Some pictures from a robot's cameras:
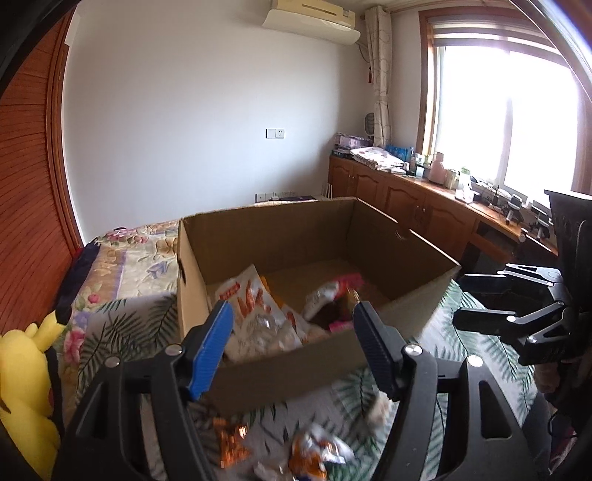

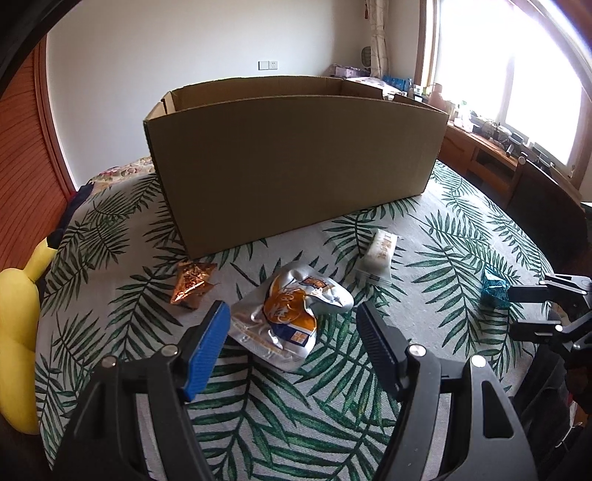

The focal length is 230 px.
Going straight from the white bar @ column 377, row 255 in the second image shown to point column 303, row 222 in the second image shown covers 0.08 meters.
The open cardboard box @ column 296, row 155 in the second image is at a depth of 0.16 meters.
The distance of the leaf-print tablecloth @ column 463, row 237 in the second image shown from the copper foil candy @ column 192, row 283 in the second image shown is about 0.29 meters.
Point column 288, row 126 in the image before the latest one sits 1.85 meters from the camera.
